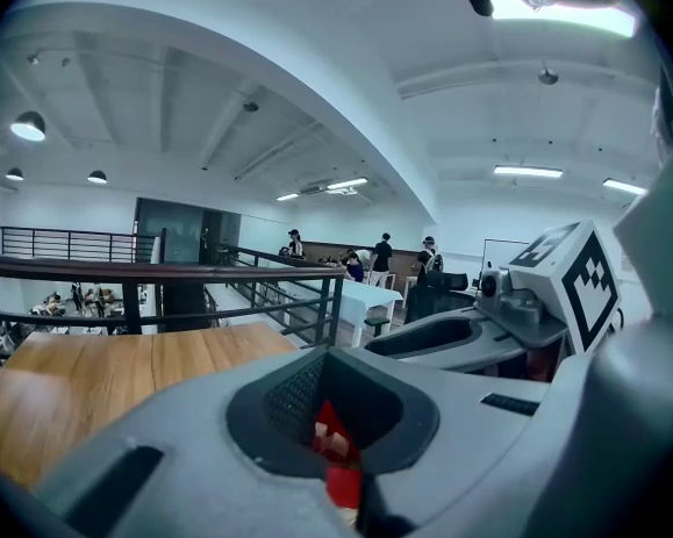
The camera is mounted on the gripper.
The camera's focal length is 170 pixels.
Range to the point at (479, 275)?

Maybe 282.1 cm.

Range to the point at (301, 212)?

Maybe 666.4 cm.

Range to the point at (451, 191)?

Maybe 384.9 cm.

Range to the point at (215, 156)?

Maybe 398.5 cm.

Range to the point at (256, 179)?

Maybe 547.8 cm.

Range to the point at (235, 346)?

Maybe 55.1 cm.

